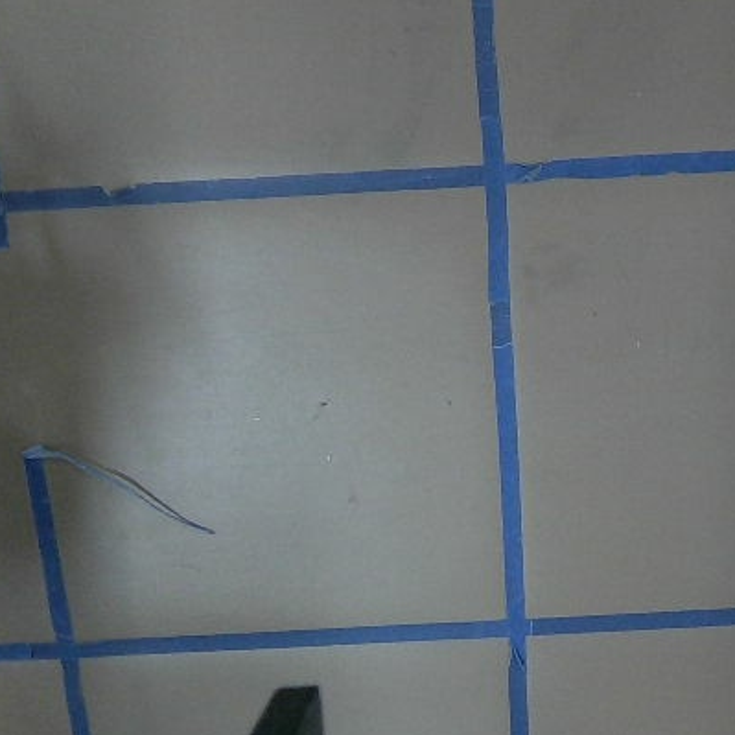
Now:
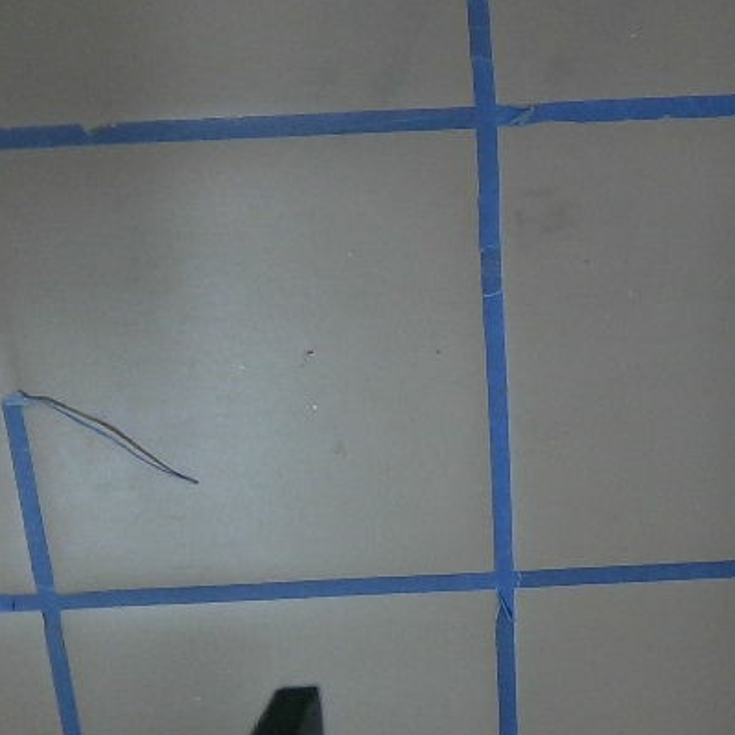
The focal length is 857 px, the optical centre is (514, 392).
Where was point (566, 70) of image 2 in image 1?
[573, 129]
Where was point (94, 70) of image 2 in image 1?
[115, 135]
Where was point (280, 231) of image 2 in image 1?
[295, 287]
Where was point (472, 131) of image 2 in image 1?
[482, 189]
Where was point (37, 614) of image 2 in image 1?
[56, 662]
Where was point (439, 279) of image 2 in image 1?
[450, 332]
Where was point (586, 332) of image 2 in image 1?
[595, 383]
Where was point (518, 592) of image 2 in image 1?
[530, 640]
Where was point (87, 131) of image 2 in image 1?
[107, 193]
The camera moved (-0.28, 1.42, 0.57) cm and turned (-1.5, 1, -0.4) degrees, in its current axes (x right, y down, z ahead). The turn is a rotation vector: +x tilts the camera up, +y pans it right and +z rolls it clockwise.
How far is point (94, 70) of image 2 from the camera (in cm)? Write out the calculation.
Same point in image 1: (115, 135)
Lens distortion: small
Corrected for the turn = (115, 135) rotated by (1.5, -1, 0.4) degrees = (95, 105)
Parallax in y = 105 − 70 = 35 px
Pixels from centre = 105 − 392 = -287 px
Depth = (focal length × move down − pixels from centre × move ahead) / parallax = (857 × 1.42 − (-287) × 0.57) / 35 = (1216.94 − (-163.59)) / 35 = 1380.53 / 35 = 39.4 cm
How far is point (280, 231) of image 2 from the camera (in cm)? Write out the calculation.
Same point in image 1: (295, 287)
Lens distortion: small
Corrected for the turn = (295, 287) rotated by (1.5, -1, 0.4) degrees = (279, 262)
Parallax in y = 262 − 231 = 31 px
Pixels from centre = 262 − 392 = -130 px
Depth = (focal length × move down − pixels from centre × move ahead) / parallax = (857 × 1.42 − (-130) × 0.57) / 31 = (1216.94 − (-74.1)) / 31 = 1291.04 / 31 = 41.6 cm
